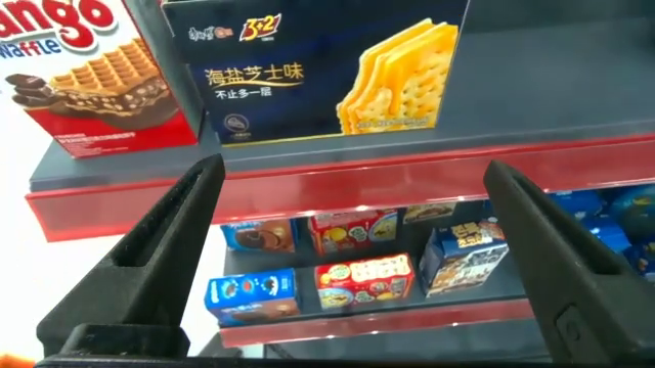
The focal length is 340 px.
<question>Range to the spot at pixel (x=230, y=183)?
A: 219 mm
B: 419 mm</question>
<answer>A</answer>
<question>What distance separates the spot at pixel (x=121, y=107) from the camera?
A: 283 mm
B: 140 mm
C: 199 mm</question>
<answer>C</answer>
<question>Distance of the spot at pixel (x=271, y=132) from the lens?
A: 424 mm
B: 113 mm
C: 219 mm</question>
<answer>C</answer>
